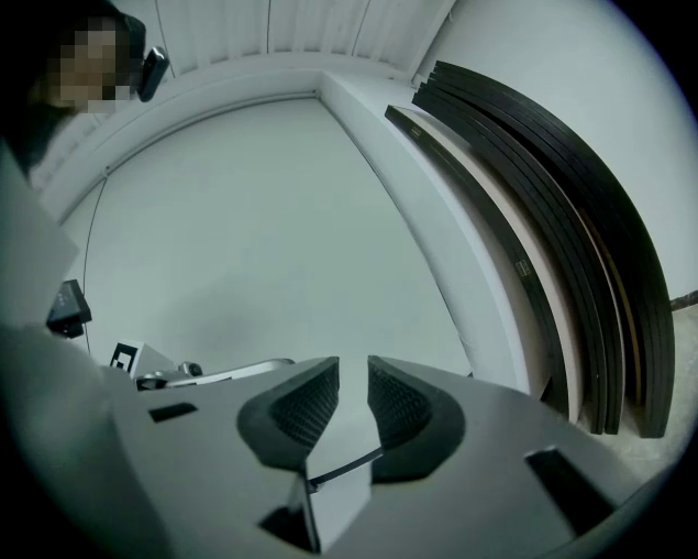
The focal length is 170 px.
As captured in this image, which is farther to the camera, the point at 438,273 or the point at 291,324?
the point at 438,273

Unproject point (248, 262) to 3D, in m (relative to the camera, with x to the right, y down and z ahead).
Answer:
(-0.322, -0.054, 0.487)

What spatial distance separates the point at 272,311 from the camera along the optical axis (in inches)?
18.50

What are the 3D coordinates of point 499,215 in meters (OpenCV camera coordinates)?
(0.506, -0.216, 0.421)

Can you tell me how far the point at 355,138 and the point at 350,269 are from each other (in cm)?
83.3

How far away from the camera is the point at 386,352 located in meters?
0.533

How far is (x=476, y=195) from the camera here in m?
0.470

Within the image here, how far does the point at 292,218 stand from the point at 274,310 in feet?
1.090

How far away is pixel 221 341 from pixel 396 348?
0.563 meters

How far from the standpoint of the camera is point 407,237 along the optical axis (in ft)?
2.292

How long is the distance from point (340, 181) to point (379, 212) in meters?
0.232

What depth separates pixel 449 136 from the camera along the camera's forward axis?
517mm

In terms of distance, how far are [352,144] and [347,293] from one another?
849mm

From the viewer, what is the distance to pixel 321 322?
1.650 feet

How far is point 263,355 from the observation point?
1.411ft

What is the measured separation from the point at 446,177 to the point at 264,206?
718mm

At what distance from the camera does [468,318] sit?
60.6cm

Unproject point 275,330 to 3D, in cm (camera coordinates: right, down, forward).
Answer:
(-21.8, 15.2, 45.9)

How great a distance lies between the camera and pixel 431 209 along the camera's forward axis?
23.84 inches

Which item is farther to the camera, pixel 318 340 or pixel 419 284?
pixel 419 284

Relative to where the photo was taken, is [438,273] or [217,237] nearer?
[217,237]
